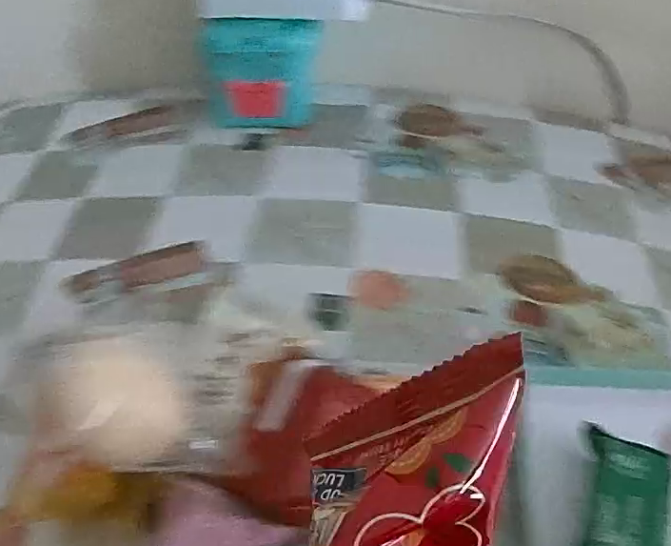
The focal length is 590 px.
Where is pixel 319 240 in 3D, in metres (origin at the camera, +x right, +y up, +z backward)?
(-0.010, 0.020, -0.358)

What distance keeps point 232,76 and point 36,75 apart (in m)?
0.222

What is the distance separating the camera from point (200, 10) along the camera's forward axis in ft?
1.255

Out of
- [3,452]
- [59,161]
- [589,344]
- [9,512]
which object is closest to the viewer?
[9,512]

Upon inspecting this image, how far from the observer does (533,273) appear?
1.134 ft

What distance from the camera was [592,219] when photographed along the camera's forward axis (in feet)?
1.263

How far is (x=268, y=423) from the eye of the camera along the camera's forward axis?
242 millimetres

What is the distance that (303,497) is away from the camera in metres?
0.219

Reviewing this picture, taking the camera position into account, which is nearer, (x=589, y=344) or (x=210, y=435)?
(x=210, y=435)

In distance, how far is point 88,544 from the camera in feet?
0.765

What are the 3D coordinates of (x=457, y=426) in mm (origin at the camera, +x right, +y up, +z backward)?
(24, -29, -109)

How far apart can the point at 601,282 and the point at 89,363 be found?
29.5 cm

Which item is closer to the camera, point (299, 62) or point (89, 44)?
point (299, 62)

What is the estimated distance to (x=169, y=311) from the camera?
0.322 m

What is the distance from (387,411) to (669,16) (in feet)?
1.483

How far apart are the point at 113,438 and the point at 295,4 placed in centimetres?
29.8

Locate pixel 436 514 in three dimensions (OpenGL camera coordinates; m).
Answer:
(0.018, -0.042, -0.095)

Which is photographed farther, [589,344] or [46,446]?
[589,344]

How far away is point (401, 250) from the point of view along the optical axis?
354mm

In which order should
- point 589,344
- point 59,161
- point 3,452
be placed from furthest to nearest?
point 59,161, point 589,344, point 3,452

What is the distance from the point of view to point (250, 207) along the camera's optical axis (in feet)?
1.244

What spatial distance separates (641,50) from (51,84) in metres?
0.508

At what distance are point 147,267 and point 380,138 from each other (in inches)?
7.65
